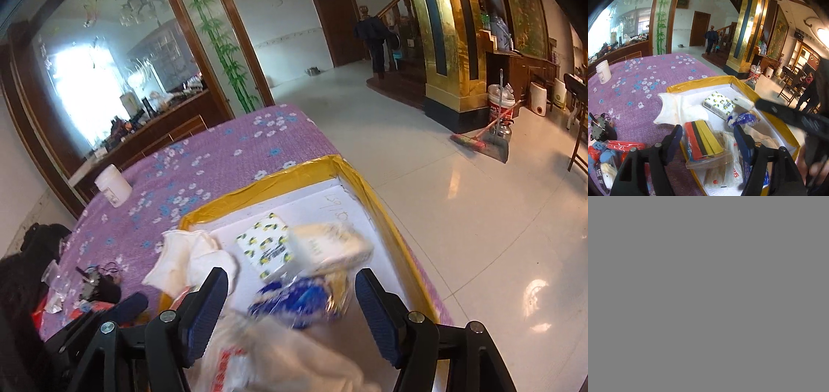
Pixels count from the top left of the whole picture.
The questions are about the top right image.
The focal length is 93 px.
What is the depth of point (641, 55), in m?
0.788
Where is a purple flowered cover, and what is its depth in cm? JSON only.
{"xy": [637, 84], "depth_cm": 27.6}
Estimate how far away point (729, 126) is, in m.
0.190
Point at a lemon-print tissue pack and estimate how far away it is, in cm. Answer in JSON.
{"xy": [718, 106], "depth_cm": 21.7}
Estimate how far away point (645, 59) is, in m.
0.450
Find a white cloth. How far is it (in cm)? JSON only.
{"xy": [678, 108], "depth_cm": 18.3}
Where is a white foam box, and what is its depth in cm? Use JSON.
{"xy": [702, 82], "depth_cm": 27.1}
